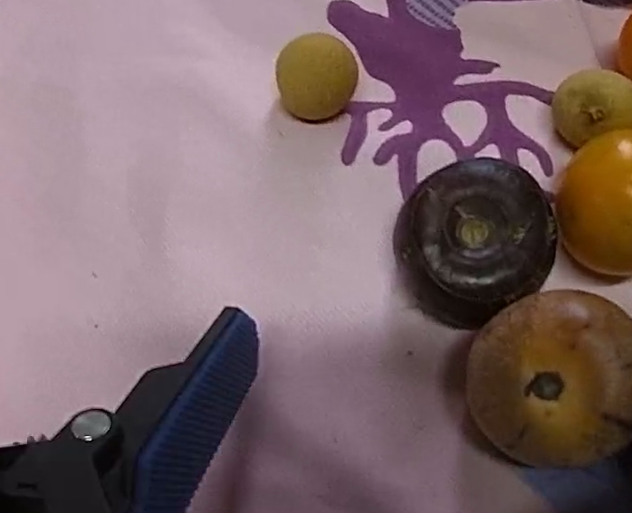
<question>Camera distance of the surface at x=198, y=167?</question>
<answer>6.4 in</answer>
<question>What's the z-distance of the surface at x=94, y=311 from the camera?</question>
<answer>5.7 in</answer>
<question>whats closer to the camera the surface at x=374, y=389 or the surface at x=264, y=197</question>
<answer>the surface at x=374, y=389</answer>
<question>Using depth, how far is the surface at x=94, y=311 from the surface at x=374, y=389?</question>
<answer>3.1 in</answer>
<question>Tell me the distance from the camera to the surface at x=84, y=387.</question>
<answer>5.4 in</answer>
<question>From where this photo was taken, how far away is the surface at x=474, y=334?</question>
<answer>5.4 in</answer>
<question>depth from camera for the surface at x=608, y=260</question>
<answer>4.9 in</answer>
